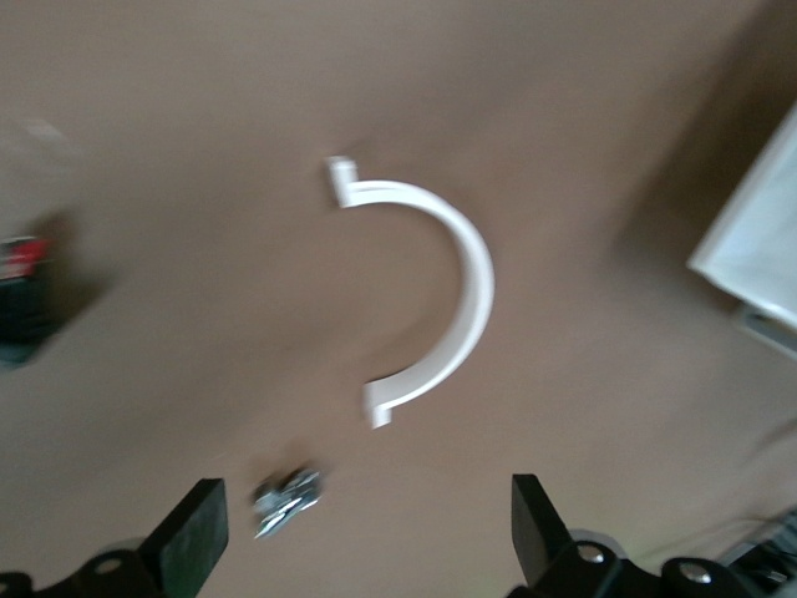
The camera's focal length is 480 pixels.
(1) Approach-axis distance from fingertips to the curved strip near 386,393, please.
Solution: Around 185 mm to go.
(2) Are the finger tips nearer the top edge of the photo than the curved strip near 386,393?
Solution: No.
